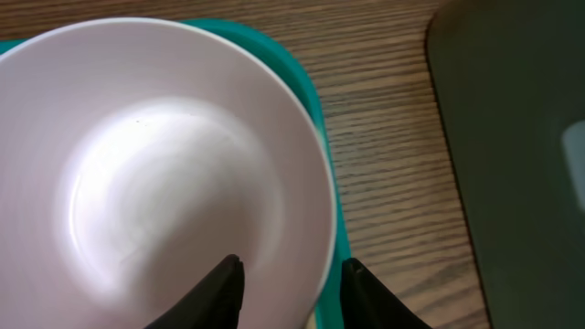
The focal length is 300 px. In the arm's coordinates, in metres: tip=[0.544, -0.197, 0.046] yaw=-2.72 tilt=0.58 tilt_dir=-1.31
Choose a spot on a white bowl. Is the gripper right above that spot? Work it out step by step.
White bowl: pixel (165, 174)
Spot straight below the gripper: (280, 247)
Offset right in the image ≈ -0.051 m
Offset up in the image ≈ 0.033 m
Image right, in the arm's axes = (cos(yaw), sin(yaw)) = (cos(-2.72), sin(-2.72)) = (-0.912, -0.409)
Image up, in the arm's axes = (-sin(yaw), cos(yaw)) = (0.409, -0.912)
Move = offset right * image right + offset up * image up = -0.051 * (-0.912, -0.409) + 0.033 * (0.409, -0.912) = (0.060, -0.009) m
New position = tip + move = (0.544, -0.197) + (0.060, -0.009) = (0.604, -0.206) m
Length of the move = sqrt(0.060^2 + (-0.009)^2) = 0.061 m
Lined up (within 0.02 m)? 0.061 >= 0.02, so no
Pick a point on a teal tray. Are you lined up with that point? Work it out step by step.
Teal tray: pixel (262, 47)
Spot straight below the gripper: (280, 247)
Offset right in the image ≈ -0.010 m
Offset up in the image ≈ 0.089 m
Image right, in the arm's axes = (cos(yaw), sin(yaw)) = (cos(-2.72), sin(-2.72)) = (-0.912, -0.409)
Image up, in the arm's axes = (-sin(yaw), cos(yaw)) = (0.409, -0.912)
Move = offset right * image right + offset up * image up = -0.010 * (-0.912, -0.409) + 0.089 * (0.409, -0.912) = (0.046, -0.077) m
New position = tip + move = (0.544, -0.197) + (0.046, -0.077) = (0.590, -0.274) m
Length of the move = sqrt(0.046^2 + (-0.077)^2) = 0.090 m
Lined up (within 0.02 m)? 0.090 >= 0.02, so no
